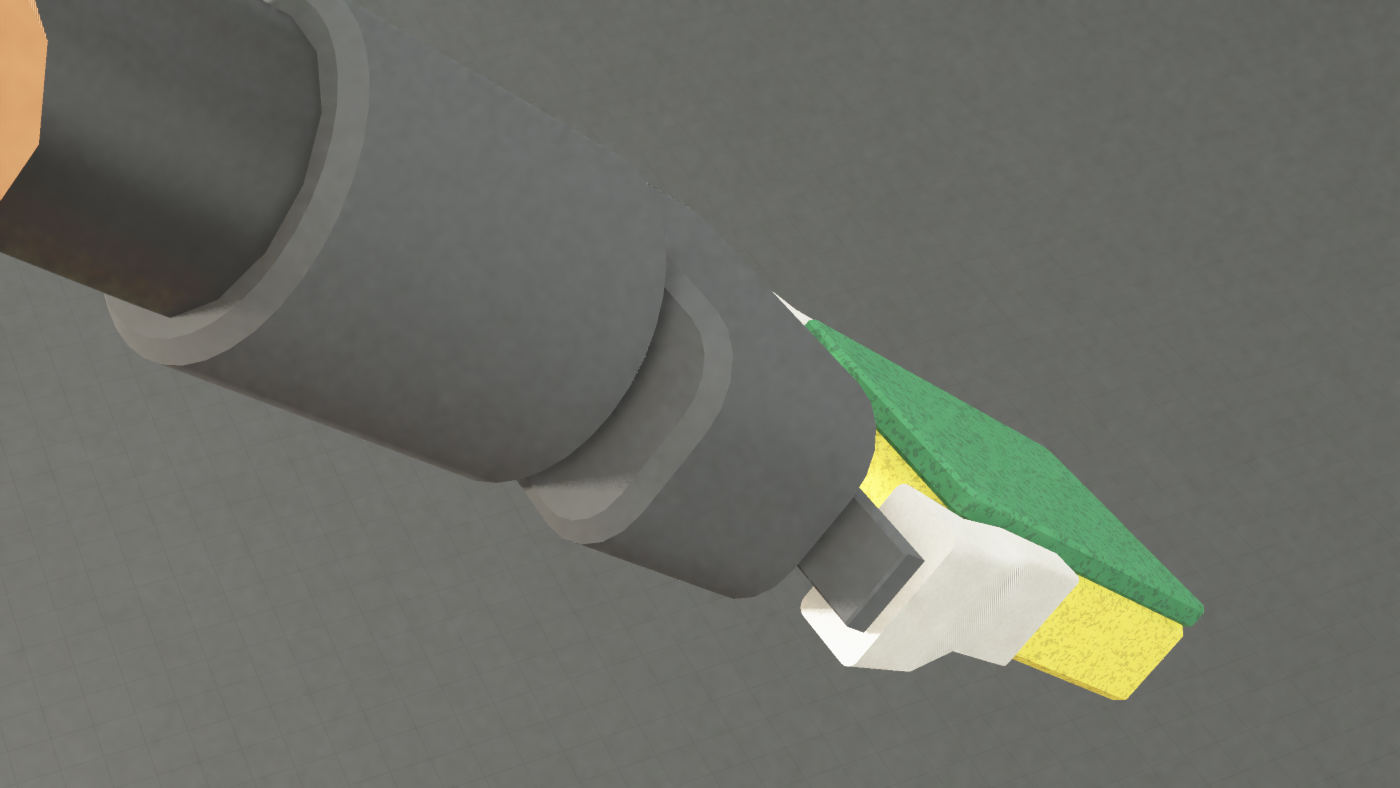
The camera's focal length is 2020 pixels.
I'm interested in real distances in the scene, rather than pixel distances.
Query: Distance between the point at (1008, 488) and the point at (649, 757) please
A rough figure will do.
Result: Approximately 44 cm.
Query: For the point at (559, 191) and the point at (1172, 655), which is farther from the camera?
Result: The point at (1172, 655) is further.
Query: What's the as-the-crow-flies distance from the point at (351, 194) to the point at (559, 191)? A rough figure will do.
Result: 4 cm
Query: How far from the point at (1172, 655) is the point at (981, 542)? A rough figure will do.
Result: Straight line: 56 cm.
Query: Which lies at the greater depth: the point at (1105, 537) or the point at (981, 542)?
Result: The more distant is the point at (1105, 537).
